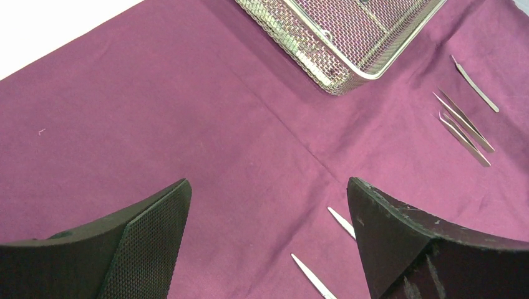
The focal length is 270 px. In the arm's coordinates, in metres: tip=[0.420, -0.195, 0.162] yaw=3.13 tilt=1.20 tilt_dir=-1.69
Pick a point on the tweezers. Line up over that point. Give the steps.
Tweezers: pixel (454, 111)
Going straight down, the gripper lands at: (232, 209)
Offset right in the picture ~ 0.340 m
Offset up in the picture ~ 0.159 m
Picture right, in the arm's axes = (cos(yaw), sin(yaw)) = (cos(3.13), sin(3.13)) = (-1.000, 0.012)
Picture up, in the arm's axes = (-sin(yaw), cos(yaw)) = (-0.012, -1.000)
Move = offset right * picture right + offset up * picture up = 0.340 * (-1.000, 0.012) + 0.159 * (-0.012, -1.000) = (-0.342, -0.155) m
Goal = tip + move = (0.420, -0.195) + (-0.342, -0.155) = (0.078, -0.350) m
Distance to move = sqrt((-0.342)**2 + (-0.155)**2) = 0.375 m
Already lined up (within 0.02 m)? 0.375 >= 0.02, so no
